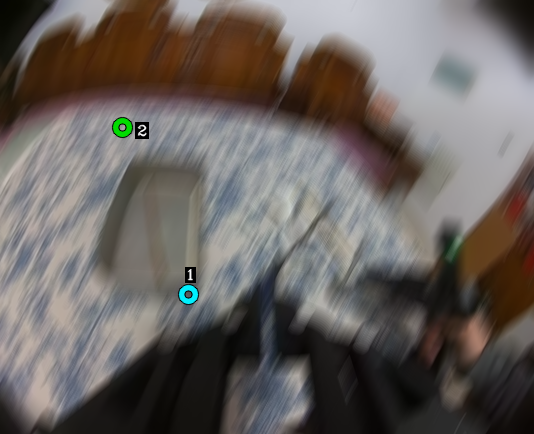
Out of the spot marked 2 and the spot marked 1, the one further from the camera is the spot marked 2.
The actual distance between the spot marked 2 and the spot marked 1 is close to 489 millimetres.
